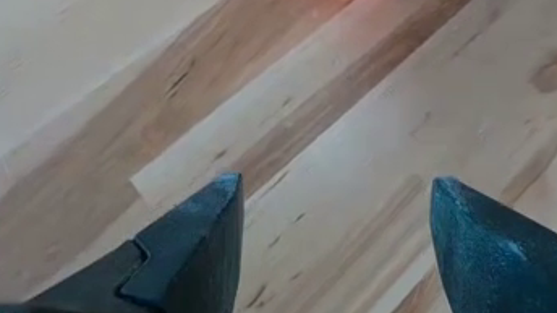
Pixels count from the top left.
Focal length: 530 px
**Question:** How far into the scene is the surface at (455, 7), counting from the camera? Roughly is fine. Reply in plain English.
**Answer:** Approximately 12 in.

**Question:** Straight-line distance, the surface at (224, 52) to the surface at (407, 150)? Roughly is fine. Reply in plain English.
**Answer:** approx 4 in

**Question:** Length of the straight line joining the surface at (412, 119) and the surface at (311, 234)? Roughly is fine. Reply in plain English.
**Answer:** Roughly 3 in.

